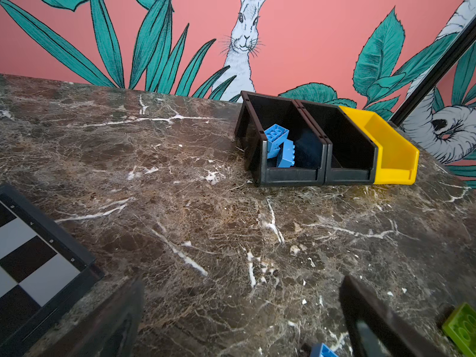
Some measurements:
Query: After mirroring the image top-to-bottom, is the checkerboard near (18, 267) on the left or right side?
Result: left
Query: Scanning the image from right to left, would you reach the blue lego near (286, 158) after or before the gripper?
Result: before
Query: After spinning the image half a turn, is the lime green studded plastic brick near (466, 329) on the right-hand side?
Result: no
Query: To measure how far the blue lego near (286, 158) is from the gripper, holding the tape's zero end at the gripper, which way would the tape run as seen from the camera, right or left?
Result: right
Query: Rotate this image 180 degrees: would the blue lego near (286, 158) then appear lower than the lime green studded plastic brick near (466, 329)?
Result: yes
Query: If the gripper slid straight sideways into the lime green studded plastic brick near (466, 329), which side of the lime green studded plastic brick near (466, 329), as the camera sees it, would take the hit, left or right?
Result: left
